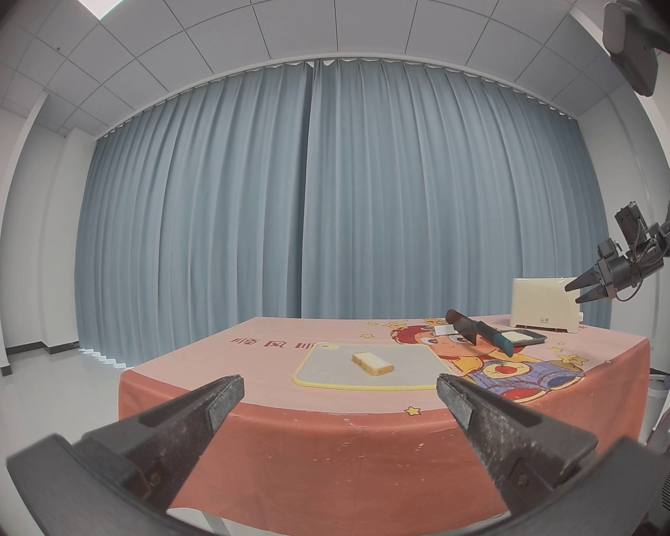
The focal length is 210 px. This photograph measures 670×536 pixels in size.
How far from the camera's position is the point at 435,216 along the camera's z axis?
1.288 m

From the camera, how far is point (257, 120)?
1.401 metres

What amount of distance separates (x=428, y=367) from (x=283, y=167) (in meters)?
1.439

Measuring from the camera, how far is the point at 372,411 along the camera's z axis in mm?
213

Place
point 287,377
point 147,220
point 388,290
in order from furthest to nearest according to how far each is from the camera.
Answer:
point 147,220 > point 388,290 > point 287,377

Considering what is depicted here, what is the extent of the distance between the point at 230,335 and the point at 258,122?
1.635 metres

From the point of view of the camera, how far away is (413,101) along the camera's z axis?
4.456 feet

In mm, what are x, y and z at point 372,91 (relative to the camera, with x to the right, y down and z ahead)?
(308, -1452, 1388)

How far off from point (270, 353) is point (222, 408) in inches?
14.35

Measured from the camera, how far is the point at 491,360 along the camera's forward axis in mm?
324

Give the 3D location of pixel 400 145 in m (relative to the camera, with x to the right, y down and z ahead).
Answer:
(0.469, -0.882, 1.343)

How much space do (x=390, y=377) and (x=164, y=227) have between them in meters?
1.911

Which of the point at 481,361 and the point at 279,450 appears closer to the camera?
the point at 279,450

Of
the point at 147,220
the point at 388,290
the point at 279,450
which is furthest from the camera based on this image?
the point at 147,220

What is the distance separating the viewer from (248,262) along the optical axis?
133.8 cm

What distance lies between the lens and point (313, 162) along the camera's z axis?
132.0 centimetres

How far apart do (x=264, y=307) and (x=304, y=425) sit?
119.0cm

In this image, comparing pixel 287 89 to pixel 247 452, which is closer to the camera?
pixel 247 452

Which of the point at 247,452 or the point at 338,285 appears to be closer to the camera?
the point at 247,452

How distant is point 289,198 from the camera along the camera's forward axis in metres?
1.307

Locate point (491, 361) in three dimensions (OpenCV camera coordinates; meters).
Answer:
(0.301, 0.175, 0.318)

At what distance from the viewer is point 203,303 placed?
52.93 inches

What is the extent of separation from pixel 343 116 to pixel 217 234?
49.77 inches
